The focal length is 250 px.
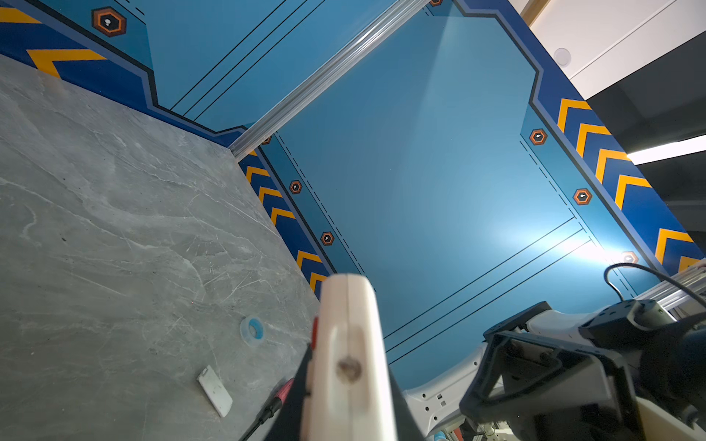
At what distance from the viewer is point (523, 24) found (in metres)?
0.719

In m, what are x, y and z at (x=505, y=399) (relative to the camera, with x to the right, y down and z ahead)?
(0.093, 0.098, 0.141)

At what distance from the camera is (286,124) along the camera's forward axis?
2.792 feet

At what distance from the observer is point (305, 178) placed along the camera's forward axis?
84.0cm

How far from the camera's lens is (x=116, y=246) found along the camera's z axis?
0.322m

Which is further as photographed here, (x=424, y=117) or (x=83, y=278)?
(x=424, y=117)

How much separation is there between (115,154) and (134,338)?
0.285m

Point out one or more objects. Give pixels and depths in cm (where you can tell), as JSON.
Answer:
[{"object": "cover", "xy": [215, 390], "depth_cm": 32.5}, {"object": "blue tape ring", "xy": [252, 331]}]

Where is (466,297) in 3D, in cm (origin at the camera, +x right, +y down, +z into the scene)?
(37.2, 23.2, 75.0)

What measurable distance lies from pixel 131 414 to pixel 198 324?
0.402 feet

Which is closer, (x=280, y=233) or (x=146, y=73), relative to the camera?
(x=146, y=73)

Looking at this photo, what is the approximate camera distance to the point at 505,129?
729mm

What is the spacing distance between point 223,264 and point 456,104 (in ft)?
2.482

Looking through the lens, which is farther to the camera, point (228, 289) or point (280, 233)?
point (280, 233)

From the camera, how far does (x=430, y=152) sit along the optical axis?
0.767 m

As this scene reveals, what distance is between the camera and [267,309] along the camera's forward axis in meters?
0.520

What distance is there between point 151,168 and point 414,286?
721 mm

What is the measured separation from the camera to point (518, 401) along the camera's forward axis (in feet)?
0.456
